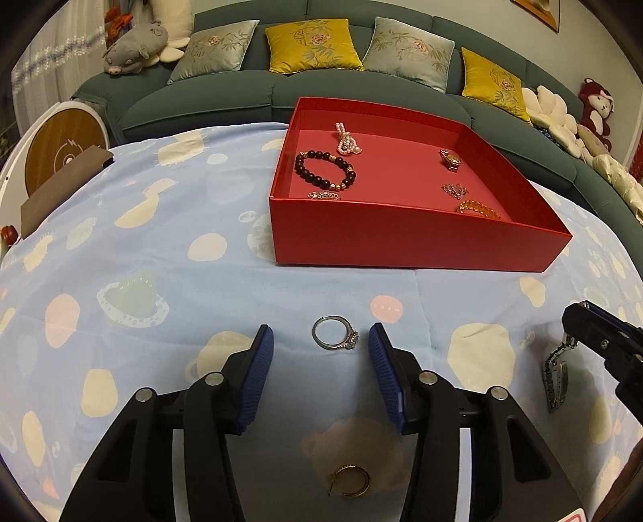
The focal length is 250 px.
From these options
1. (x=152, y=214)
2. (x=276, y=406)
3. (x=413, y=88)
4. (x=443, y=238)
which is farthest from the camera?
(x=413, y=88)

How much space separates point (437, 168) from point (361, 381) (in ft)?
0.85

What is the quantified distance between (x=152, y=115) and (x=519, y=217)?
1.13 metres

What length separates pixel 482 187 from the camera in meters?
0.25

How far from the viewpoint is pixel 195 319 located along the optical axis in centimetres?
12.7

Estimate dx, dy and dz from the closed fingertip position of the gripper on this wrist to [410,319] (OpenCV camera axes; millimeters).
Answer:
(51, -6, 5)

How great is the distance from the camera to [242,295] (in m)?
0.14

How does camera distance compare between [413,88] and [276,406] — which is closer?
[276,406]

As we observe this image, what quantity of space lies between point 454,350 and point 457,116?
88.9 cm

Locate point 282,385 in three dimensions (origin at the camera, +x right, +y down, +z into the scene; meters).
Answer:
(-0.019, 0.055, 0.109)

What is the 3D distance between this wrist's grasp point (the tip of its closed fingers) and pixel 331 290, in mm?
28

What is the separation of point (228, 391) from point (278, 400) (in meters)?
0.04

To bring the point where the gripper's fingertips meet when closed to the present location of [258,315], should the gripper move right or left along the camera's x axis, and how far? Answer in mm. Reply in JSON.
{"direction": "left", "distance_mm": 35}

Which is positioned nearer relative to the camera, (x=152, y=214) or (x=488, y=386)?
(x=488, y=386)

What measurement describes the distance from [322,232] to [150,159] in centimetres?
27.3

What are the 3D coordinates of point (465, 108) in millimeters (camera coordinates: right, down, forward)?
(553, -629, 699)

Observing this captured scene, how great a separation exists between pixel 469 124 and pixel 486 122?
0.296ft

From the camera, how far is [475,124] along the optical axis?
0.66 metres

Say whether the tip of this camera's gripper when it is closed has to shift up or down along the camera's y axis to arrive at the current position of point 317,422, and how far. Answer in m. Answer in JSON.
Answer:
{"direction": "down", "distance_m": 0.035}

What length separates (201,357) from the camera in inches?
4.45

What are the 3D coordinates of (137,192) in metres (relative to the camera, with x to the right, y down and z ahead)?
(-0.199, -0.083, 0.204)

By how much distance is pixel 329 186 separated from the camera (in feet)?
0.67

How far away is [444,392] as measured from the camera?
0.07 m

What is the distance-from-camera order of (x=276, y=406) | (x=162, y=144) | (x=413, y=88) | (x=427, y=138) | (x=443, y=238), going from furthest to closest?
(x=413, y=88) > (x=427, y=138) > (x=162, y=144) > (x=443, y=238) > (x=276, y=406)

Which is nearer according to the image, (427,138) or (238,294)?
(238,294)

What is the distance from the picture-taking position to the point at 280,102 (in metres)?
0.68

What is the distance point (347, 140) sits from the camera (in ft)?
0.83
